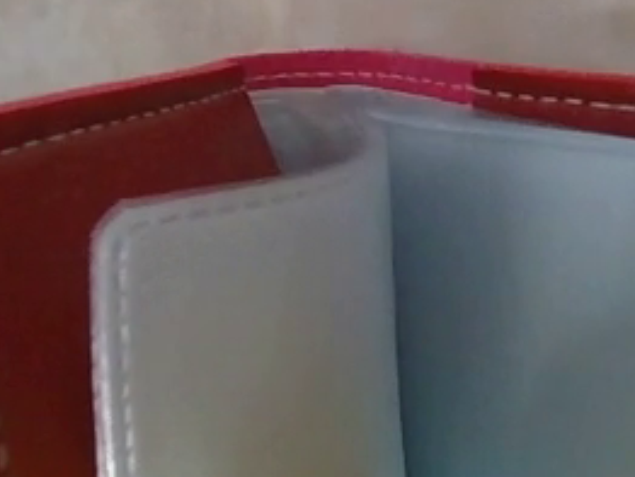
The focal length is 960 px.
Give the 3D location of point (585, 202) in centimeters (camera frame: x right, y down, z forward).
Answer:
(2.5, -0.3, 8.8)

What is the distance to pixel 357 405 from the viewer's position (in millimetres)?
93

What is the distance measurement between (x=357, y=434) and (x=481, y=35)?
0.04 meters

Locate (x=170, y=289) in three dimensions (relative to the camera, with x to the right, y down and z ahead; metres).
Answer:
(-0.011, 0.004, 0.077)

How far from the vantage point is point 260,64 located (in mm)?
118

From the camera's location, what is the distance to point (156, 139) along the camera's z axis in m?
0.09

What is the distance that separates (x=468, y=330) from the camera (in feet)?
0.33

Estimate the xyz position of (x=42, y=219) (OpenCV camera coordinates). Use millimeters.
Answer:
(-22, -2, 80)

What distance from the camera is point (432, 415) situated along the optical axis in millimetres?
107

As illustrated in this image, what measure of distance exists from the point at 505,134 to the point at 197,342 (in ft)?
0.12

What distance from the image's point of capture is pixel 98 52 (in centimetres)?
17.6

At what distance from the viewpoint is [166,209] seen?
77 mm

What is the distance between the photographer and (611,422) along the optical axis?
8.8 centimetres

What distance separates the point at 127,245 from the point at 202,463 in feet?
0.06

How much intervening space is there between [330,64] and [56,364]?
2.09 inches

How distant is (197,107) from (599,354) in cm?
4.7

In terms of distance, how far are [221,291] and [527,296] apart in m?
0.03

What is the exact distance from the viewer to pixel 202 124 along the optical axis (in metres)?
0.10
